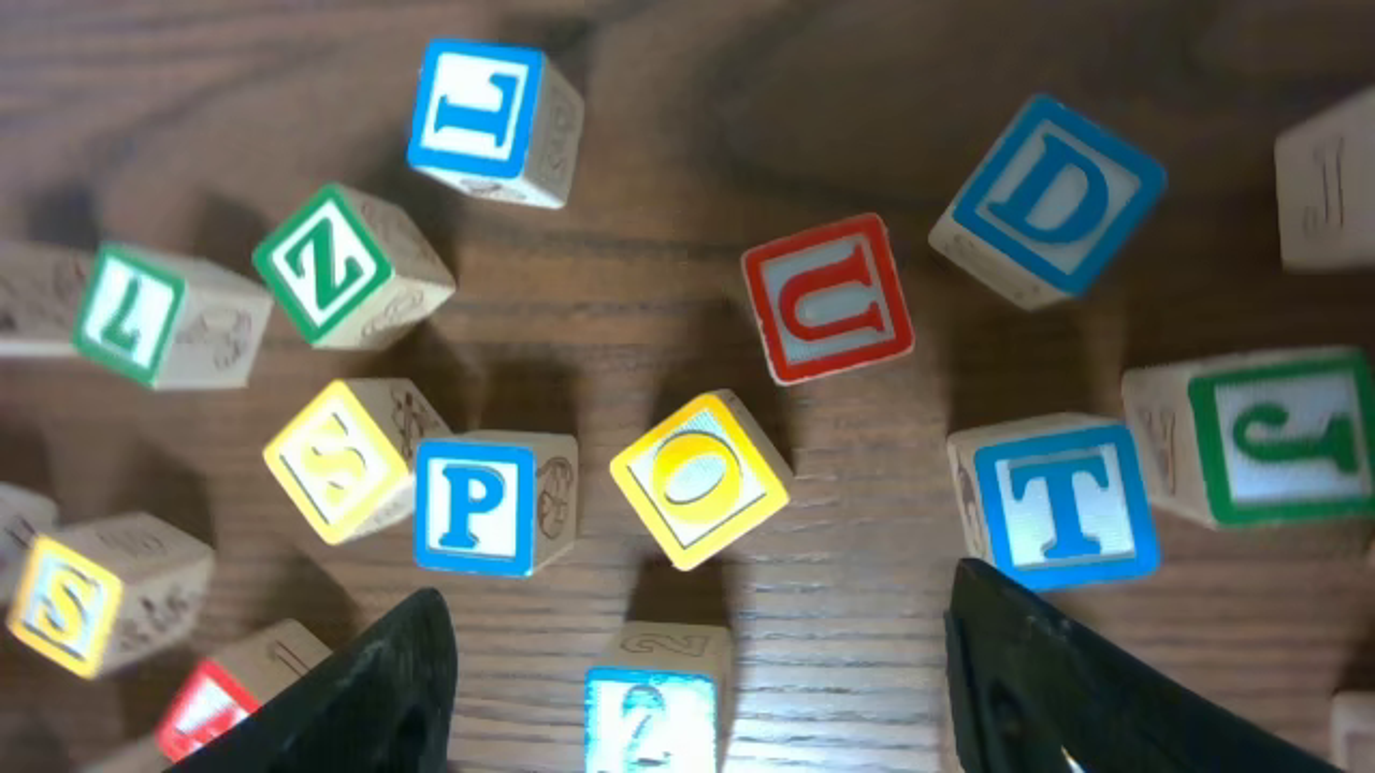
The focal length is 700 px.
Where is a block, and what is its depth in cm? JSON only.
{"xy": [1058, 196], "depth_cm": 13.6}
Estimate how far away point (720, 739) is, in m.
0.161
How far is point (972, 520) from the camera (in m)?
0.154
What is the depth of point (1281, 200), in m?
0.154
